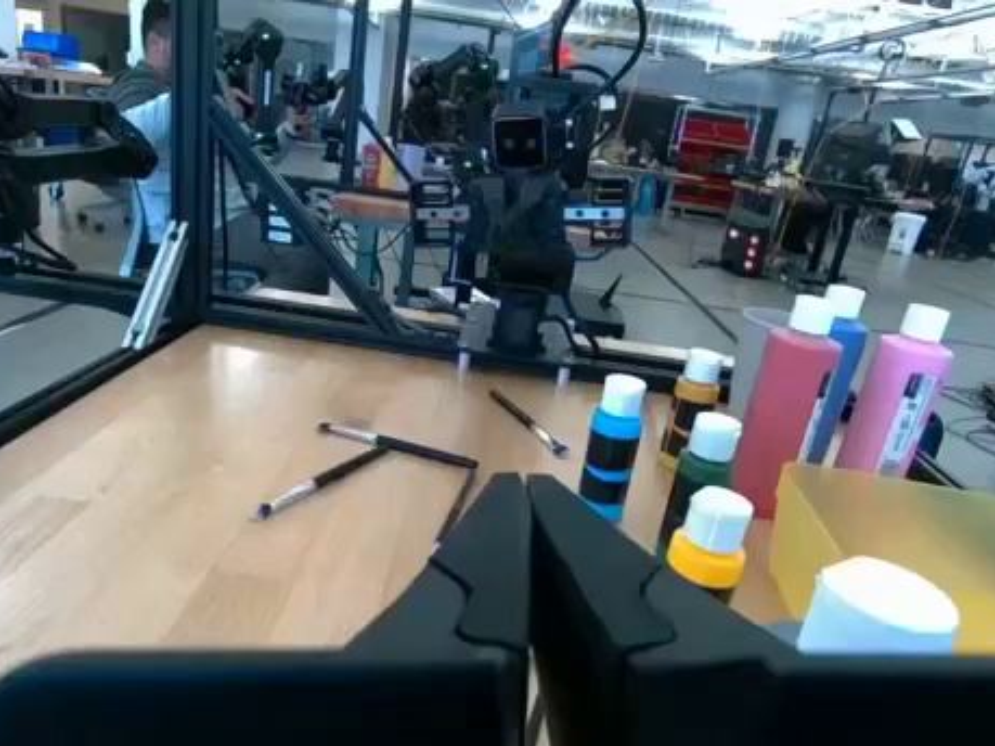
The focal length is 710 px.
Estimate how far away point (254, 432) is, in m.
0.547
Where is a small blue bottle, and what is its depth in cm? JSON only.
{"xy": [844, 315], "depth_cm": 53.0}
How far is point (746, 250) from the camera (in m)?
4.840
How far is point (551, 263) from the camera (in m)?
0.713
